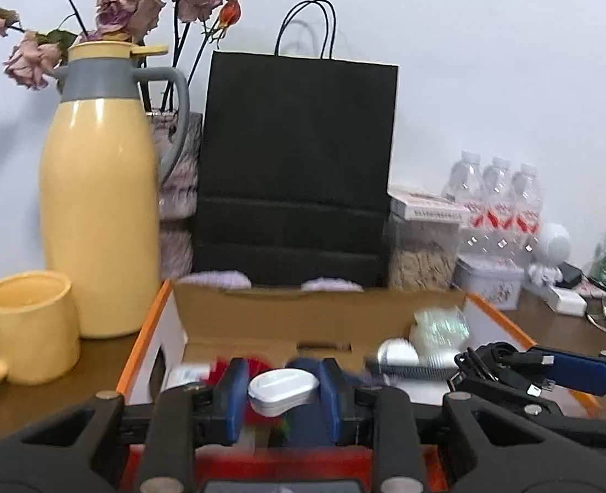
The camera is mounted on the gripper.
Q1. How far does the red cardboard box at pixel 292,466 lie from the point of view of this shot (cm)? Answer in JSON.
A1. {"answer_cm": 18.2}

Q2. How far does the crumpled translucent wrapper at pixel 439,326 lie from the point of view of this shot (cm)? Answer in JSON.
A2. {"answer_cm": 38.8}

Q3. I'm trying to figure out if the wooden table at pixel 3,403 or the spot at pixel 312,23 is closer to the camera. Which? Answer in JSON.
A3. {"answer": "wooden table at pixel 3,403"}

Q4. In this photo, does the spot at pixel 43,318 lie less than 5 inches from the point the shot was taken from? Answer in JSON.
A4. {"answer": false}

